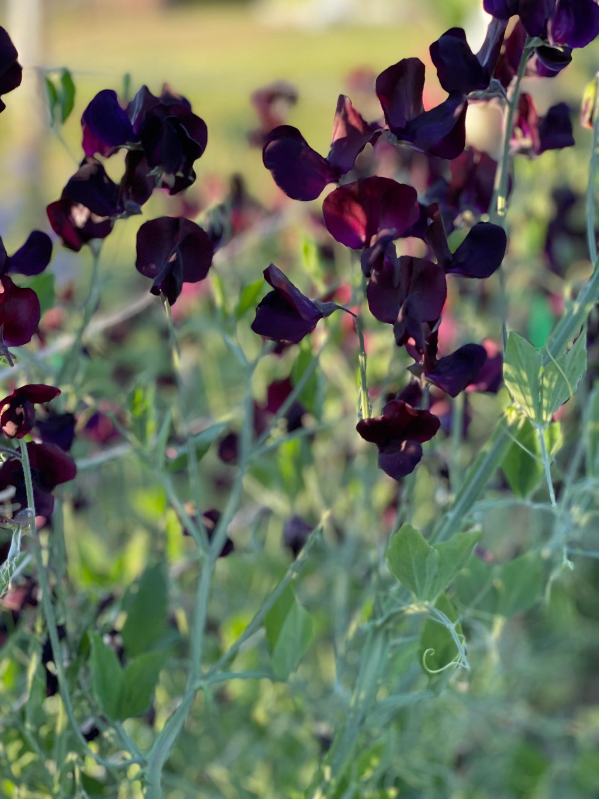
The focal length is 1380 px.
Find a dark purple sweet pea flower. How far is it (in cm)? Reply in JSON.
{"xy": [309, 162], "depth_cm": 58.9}
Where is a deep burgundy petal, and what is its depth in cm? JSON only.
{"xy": [370, 210], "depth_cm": 55.9}
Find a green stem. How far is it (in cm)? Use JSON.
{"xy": [54, 628], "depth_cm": 59.5}
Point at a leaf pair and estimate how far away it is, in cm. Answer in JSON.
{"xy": [428, 561], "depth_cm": 59.0}
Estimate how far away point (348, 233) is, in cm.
56.7
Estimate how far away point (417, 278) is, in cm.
55.5
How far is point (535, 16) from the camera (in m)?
0.561
